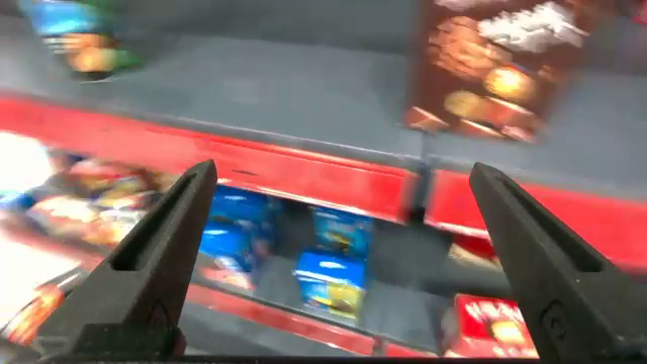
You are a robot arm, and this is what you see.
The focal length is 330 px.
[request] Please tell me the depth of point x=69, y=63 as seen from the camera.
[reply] roughly 0.306 metres
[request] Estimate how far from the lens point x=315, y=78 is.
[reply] roughly 0.303 metres
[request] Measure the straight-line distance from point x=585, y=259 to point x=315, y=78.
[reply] roughly 0.260 metres
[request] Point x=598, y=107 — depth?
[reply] roughly 0.252 metres
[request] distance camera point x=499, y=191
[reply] roughly 0.103 metres
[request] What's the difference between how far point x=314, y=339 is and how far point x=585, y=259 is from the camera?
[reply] roughly 0.509 metres
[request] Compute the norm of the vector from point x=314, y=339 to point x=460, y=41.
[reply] roughly 0.547 metres
